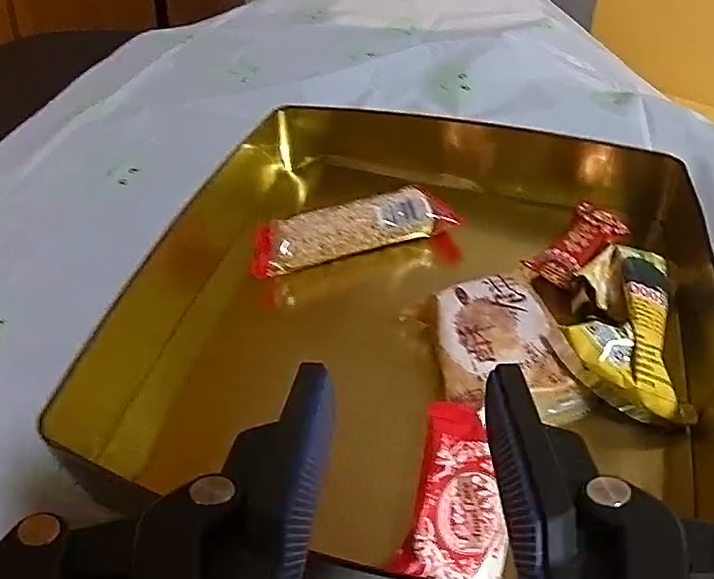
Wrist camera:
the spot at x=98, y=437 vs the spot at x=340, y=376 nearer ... The spot at x=98, y=437.
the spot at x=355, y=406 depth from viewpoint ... 279 millimeters.
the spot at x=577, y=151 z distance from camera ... 345 millimeters.
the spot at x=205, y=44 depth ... 595 millimeters.
